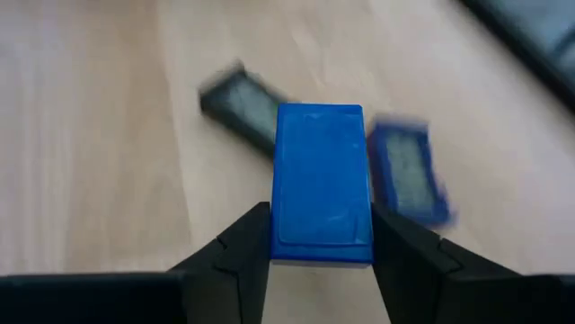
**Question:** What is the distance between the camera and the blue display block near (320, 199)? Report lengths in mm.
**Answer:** 100 mm.

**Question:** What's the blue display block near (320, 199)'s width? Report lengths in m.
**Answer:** 0.034 m.

